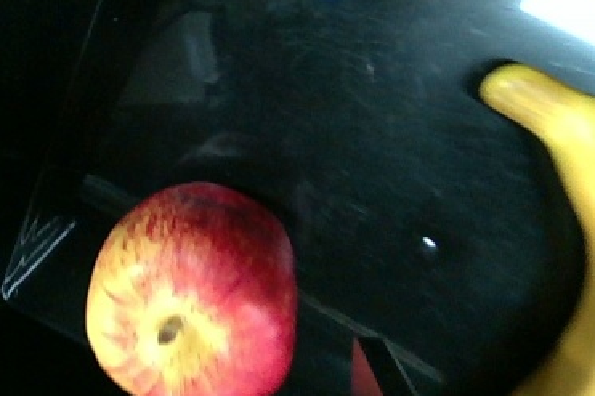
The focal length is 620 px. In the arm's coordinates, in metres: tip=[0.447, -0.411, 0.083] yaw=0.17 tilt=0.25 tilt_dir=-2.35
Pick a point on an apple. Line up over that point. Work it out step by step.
Apple: pixel (191, 300)
Where the gripper would land: (189, 326)
Error right in the image ≈ 0.000 m
Error up in the image ≈ 0.008 m
Image right, in the arm's axes = (cos(yaw), sin(yaw)) = (cos(0.17), sin(0.17)) = (0.986, 0.169)
Image up, in the arm's axes = (-sin(yaw), cos(yaw)) = (-0.169, 0.986)
Move = error right · image right + error up · image up = 0.000 · (0.986, 0.169) + 0.008 · (-0.169, 0.986) = (-0.001, 0.008) m
Target = tip + move = (0.447, -0.411) + (-0.001, 0.008) = (0.446, -0.403) m
Distance to move = √((-0.001)² + 0.008²) = 0.008 m
Lined up before moving (within 0.02 m)? 0.008 < 0.02, so yes
